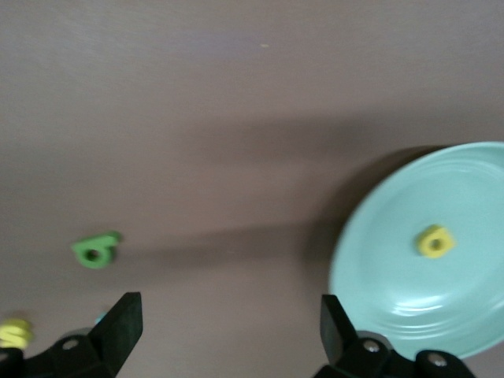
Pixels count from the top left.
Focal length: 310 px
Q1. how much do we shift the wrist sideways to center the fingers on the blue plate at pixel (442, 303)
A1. Just about 18.1 centimetres to the right.

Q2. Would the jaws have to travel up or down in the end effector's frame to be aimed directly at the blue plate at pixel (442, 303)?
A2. Go down.

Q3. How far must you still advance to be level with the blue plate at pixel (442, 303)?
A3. Looks like 10.1 centimetres.

